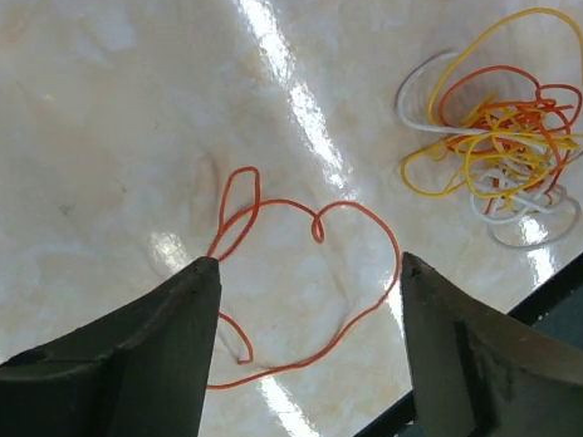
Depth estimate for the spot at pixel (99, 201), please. 20.0 cm
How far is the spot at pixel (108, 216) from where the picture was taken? 20.3 cm
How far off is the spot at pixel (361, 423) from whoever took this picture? 28.6 cm
